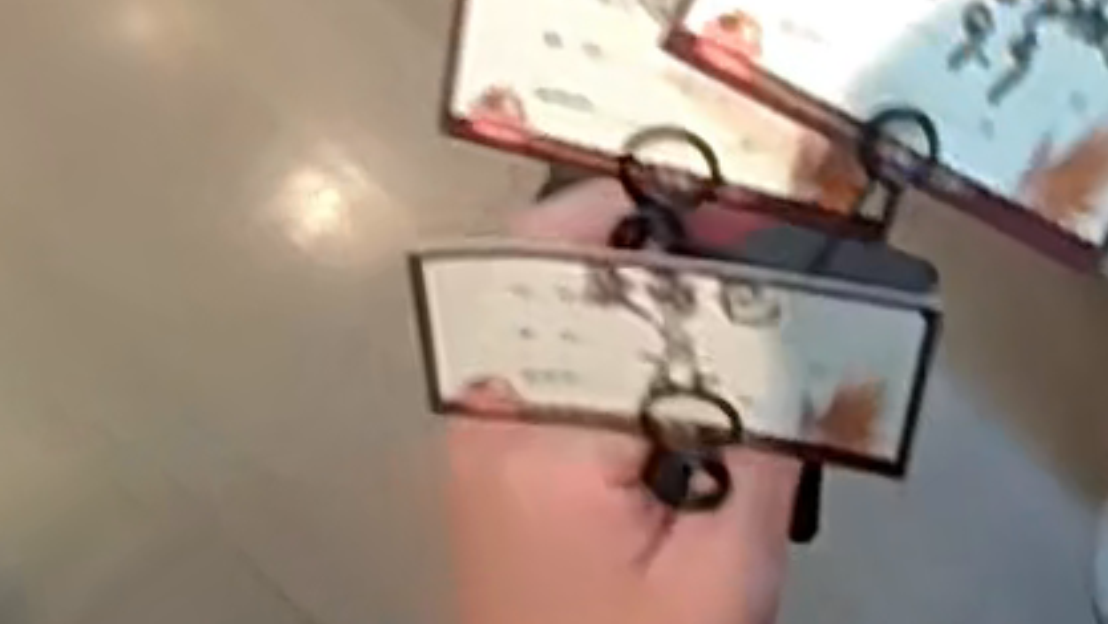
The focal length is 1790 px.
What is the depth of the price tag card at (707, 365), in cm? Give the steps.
Edges: (421, 352), (920, 411)
Real span ≈ 8.8 cm
Apparent span = √((920 - 421)² + (411 - 352)²) = 502 px
Depth = focal length × real span / apparent span = 1790 × 8.8 / 502 = 31.4 cm
